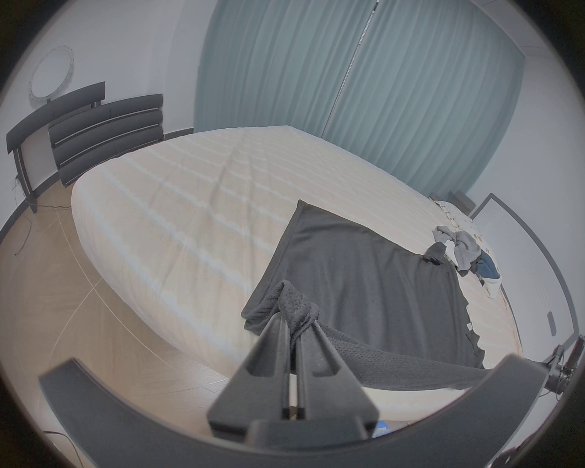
**At what distance from the camera does the surface at <380, 121> appear?**
About 44.4 inches.

**Where along the depth axis is the surface at <226, 183>, counting from the camera?**
About 13.4 inches.

**Find the distance between the surface at <226, 183> and the surface at <388, 298>.**
About 16.0 inches.

**farther from camera: the surface at <388, 298> or the surface at <391, 277>?**
The surface at <391, 277>.

**Going by depth from the camera, is the surface at <178, 265> the nearer one relative to the surface at <206, 227>? (Y/N)**
Y.

**Tell me the distance from the camera to the surface at <216, 115>.**
About 61.4 inches.

**How much distance lies between the surface at <178, 265> and the surface at <206, 227>, point to point?**
About 3.1 inches.

